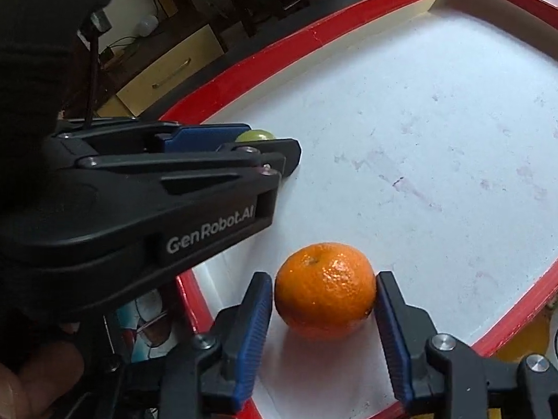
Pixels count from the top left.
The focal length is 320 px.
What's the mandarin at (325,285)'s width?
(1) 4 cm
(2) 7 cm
(1)
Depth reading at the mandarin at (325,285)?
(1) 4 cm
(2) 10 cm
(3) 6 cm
(2)
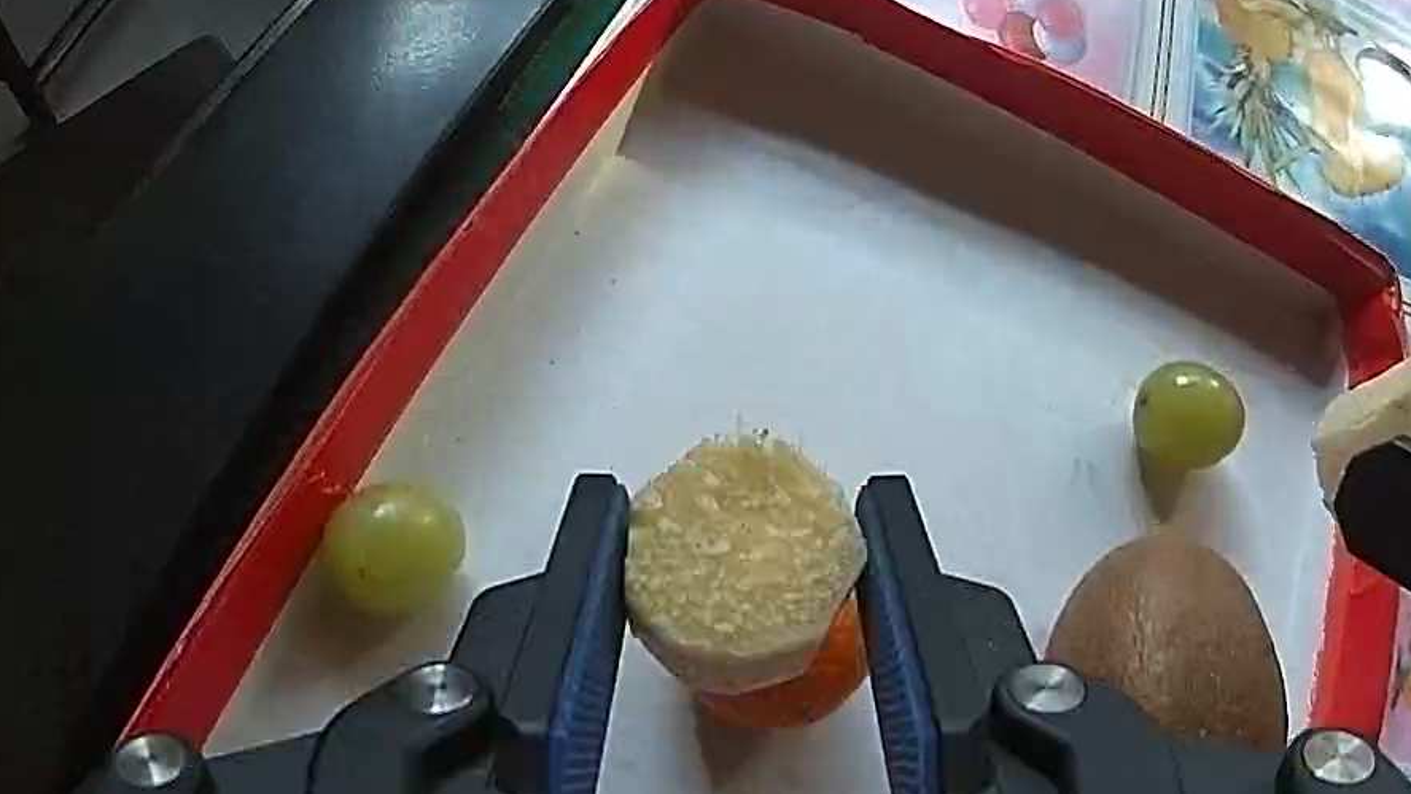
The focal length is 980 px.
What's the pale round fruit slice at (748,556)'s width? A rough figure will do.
3 cm.
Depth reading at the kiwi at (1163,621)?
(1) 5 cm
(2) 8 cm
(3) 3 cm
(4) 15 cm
(4)
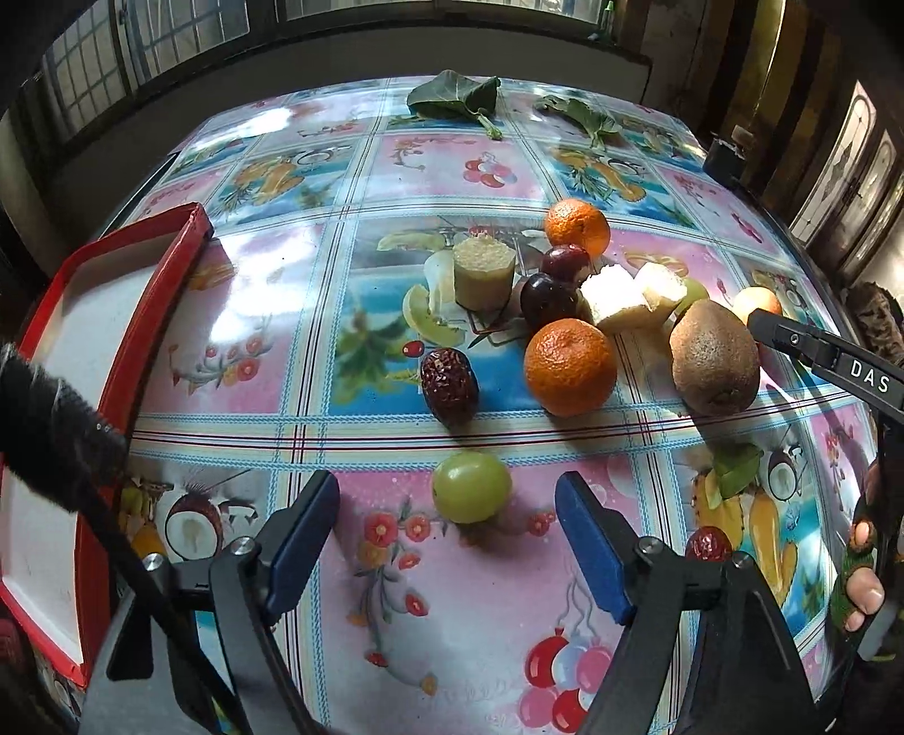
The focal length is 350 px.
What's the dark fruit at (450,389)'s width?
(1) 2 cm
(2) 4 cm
(1)
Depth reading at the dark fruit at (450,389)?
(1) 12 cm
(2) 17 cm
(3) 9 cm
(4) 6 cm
(1)
